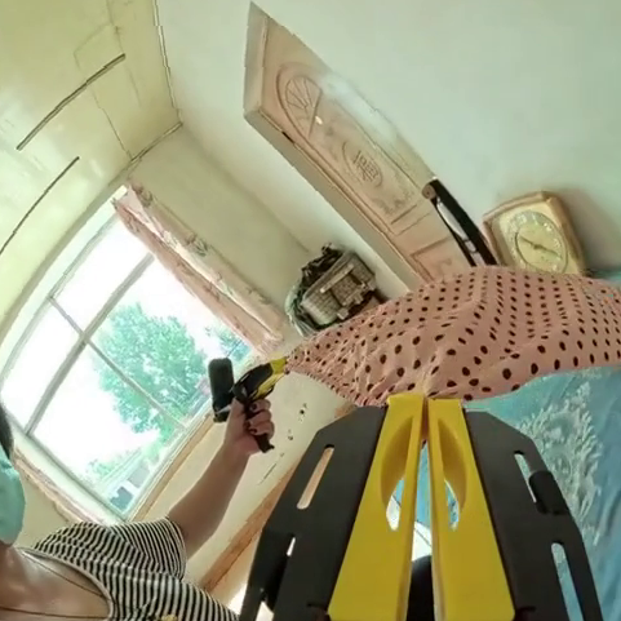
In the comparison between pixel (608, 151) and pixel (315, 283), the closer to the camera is pixel (608, 151).
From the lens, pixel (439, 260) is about 1.69 meters away.
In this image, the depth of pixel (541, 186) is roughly 0.83 meters.
